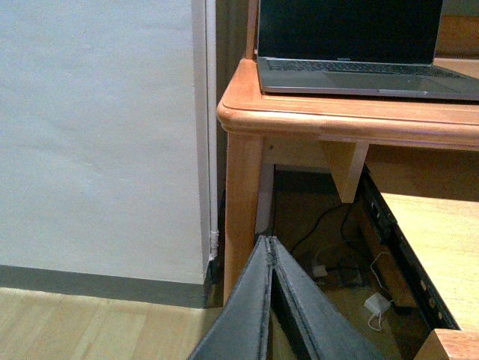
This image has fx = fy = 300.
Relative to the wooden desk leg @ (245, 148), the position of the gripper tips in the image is lower.
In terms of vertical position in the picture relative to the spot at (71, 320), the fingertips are further up.
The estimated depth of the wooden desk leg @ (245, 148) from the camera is 32.4cm.
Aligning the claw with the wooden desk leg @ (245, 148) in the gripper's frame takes 0.2cm to the left and 5.9cm down.
